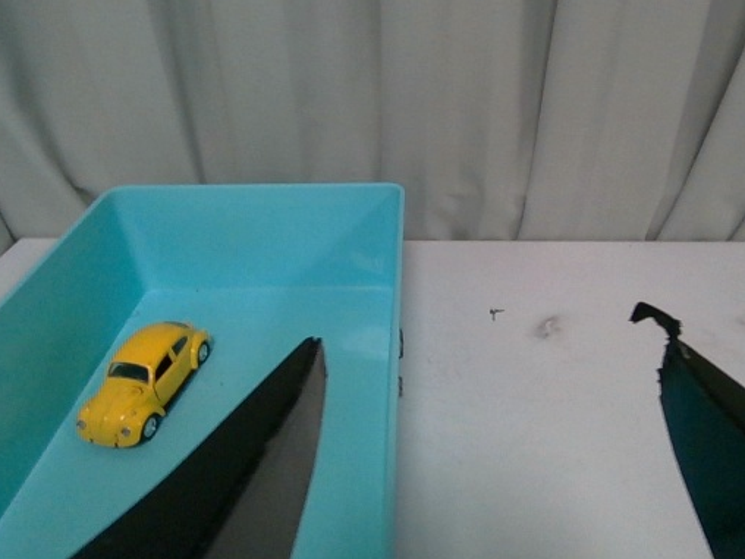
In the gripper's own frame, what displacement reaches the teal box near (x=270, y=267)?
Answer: 14.5 cm left, then 22.1 cm down, then 34.1 cm forward
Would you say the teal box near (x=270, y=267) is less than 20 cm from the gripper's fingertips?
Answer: No
